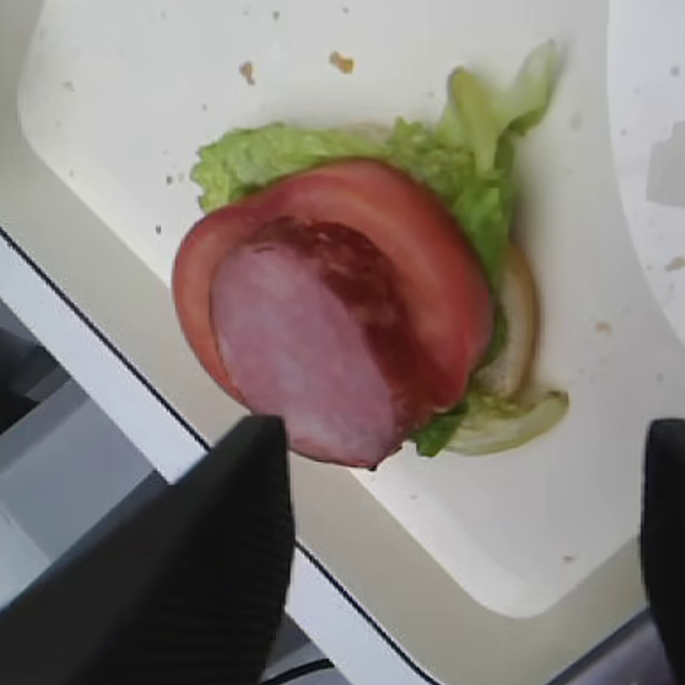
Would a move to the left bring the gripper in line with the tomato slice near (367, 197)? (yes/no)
Yes.

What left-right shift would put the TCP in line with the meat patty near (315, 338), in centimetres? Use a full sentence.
Relative to the jaws, the side-to-side position of the meat patty near (315, 338) is 3.3cm to the left.

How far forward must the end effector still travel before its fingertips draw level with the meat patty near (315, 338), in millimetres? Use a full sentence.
Along the gripper's pointing direction, the meat patty near (315, 338) lies ahead of the fingertips by 71mm.

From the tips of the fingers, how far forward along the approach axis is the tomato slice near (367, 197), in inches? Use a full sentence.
The forward distance from the fingertips along the tool axis to the tomato slice near (367, 197) is 3.2in.

